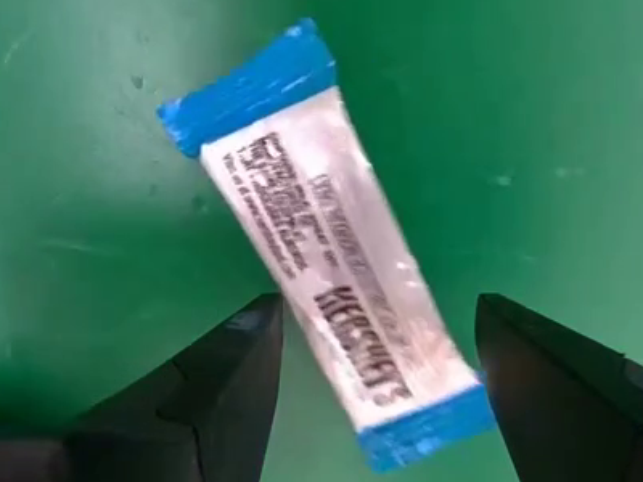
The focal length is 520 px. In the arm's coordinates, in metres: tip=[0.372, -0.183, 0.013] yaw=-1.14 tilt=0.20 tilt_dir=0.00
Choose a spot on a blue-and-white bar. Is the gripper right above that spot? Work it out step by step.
Blue-and-white bar: at (331, 253)
Where the gripper would land: (392, 320)
Gap right in the picture ≈ -0.012 m
Gap up in the picture ≈ 0.014 m
Picture right, in the arm's axes = (cos(yaw), sin(yaw)) = (cos(-1.14), sin(-1.14)) = (0.418, -0.909)
Picture up, in the arm's axes = (-sin(yaw), cos(yaw)) = (0.909, 0.418)
Move = gap right × picture right + gap up × picture up = -0.012 × (0.418, -0.909) + 0.014 × (0.909, 0.418) = (0.008, 0.017) m
New position = tip + move = (0.372, -0.183) + (0.008, 0.017) = (0.380, -0.166) m
Length of the move = √(0.008² + 0.017²) = 0.019 m
Lined up (within 0.02 m)? 0.019 < 0.02, so yes
